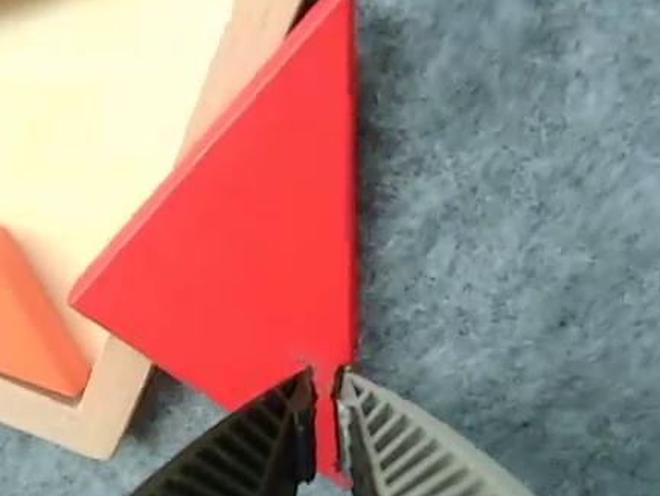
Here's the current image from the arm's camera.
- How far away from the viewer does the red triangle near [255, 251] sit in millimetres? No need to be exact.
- 116 millimeters
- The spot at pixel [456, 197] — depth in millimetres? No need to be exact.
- 124 millimeters
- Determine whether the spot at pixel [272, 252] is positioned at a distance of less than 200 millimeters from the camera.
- yes
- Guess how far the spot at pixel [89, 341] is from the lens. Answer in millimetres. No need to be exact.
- 134 millimeters
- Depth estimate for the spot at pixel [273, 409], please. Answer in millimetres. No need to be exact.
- 115 millimeters
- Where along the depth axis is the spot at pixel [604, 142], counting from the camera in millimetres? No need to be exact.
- 120 millimeters
